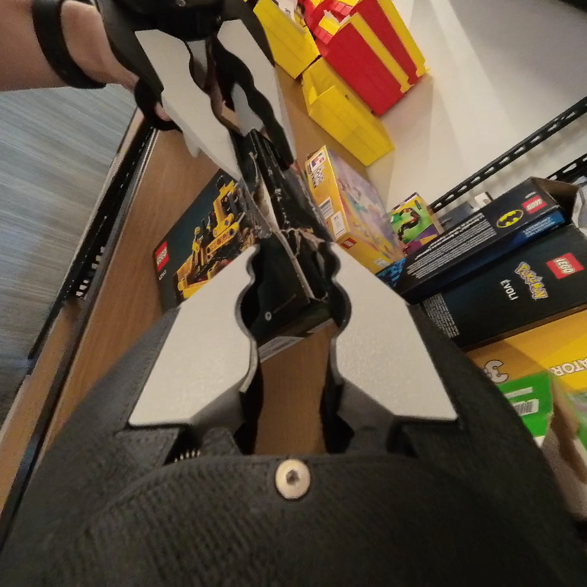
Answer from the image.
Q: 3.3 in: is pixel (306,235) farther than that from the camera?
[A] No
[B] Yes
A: [B] Yes
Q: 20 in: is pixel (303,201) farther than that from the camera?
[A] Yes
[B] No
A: [B] No
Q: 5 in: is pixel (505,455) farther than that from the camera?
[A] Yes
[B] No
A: [B] No
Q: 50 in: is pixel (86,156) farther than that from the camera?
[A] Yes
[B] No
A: [A] Yes
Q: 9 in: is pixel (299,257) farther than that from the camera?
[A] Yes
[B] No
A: [B] No
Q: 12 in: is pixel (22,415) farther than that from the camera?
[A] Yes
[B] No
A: [A] Yes
